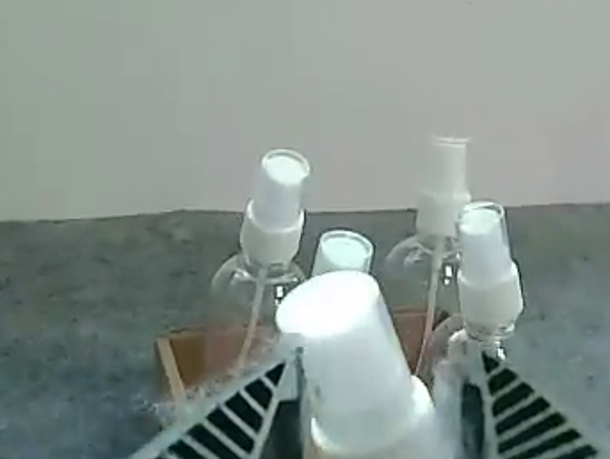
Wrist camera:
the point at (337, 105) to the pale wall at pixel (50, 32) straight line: 179 mm
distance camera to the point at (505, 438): 96 mm
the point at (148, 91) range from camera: 477 mm
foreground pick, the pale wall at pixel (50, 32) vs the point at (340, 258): the point at (340, 258)
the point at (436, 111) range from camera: 554 mm
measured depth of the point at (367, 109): 534 mm
